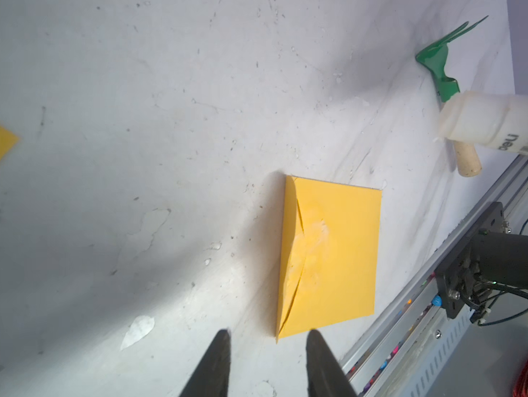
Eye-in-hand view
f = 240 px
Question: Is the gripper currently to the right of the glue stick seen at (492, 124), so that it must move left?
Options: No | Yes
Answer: No

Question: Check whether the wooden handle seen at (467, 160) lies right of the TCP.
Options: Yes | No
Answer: Yes

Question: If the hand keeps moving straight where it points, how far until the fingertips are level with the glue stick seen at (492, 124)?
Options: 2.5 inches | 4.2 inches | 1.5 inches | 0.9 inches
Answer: 2.5 inches

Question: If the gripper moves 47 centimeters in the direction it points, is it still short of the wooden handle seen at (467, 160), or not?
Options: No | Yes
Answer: No

